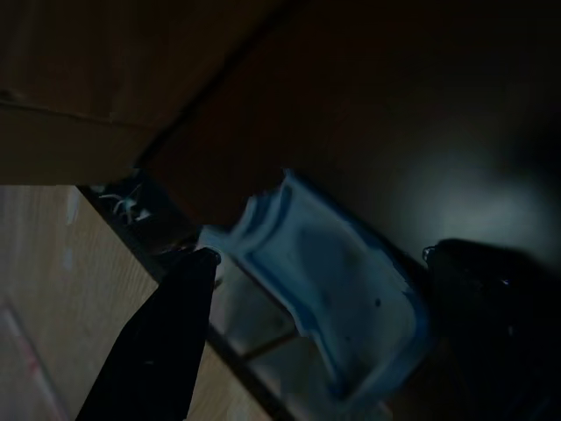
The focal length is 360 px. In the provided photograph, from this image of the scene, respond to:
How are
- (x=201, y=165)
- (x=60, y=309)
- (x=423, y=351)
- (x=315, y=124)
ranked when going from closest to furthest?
(x=423, y=351) → (x=315, y=124) → (x=201, y=165) → (x=60, y=309)

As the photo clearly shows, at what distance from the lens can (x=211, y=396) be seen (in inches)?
6.56

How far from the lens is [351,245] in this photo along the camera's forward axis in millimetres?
113

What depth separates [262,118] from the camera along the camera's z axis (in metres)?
0.143

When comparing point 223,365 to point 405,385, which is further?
point 223,365

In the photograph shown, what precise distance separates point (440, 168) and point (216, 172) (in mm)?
97

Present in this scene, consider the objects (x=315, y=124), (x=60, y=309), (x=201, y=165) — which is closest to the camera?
(x=315, y=124)

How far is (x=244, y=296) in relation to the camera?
0.548 ft

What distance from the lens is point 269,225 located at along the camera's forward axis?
13.1 cm

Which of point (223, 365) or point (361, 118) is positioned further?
point (223, 365)

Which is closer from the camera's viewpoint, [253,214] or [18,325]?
[253,214]

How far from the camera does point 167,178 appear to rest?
0.192 m

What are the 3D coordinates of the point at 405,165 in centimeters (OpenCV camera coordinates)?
(3.6, -1.3, 10.6)

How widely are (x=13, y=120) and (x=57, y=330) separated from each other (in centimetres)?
22.0

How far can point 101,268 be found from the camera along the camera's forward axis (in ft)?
0.767

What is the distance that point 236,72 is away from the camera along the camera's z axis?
0.484 ft

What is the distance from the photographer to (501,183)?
92 mm

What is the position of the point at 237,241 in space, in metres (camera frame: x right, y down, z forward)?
(-0.018, 0.012, 0.139)

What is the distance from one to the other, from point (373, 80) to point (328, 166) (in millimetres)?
32

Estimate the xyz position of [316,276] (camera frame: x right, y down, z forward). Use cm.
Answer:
(1.1, 2.3, 12.6)

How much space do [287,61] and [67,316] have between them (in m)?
0.264

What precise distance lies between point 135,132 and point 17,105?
55mm

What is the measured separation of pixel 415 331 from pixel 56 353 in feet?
1.032
